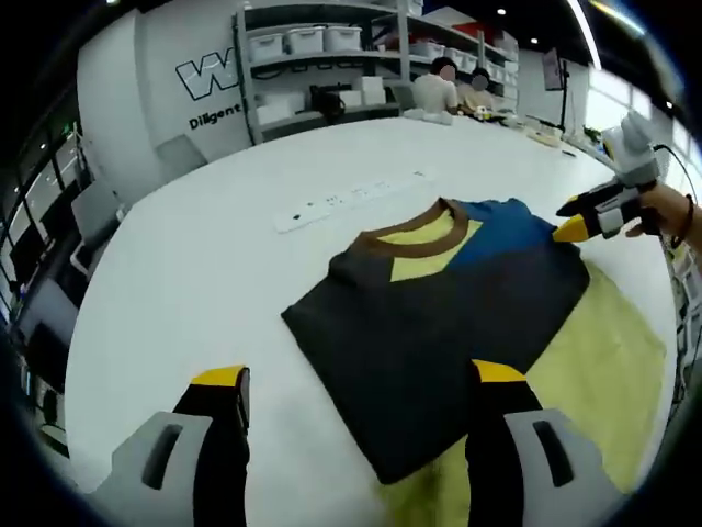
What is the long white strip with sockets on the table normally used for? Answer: Powering several electrical devices
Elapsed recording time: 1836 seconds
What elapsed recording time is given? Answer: The elapsed recording time given is 1836 seconds.
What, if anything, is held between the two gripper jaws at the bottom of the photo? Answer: Nothing is held between the two jaws at the bottom.
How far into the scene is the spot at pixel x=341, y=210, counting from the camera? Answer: 11.9 inches
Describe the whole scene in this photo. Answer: A multicoloured garment lies on a large white table in a workspace, with gripper jaws in the foreground and another yellow-tipped gripper at the right. Behind the table are metal shelves holding white bins, and two people are near the far end.
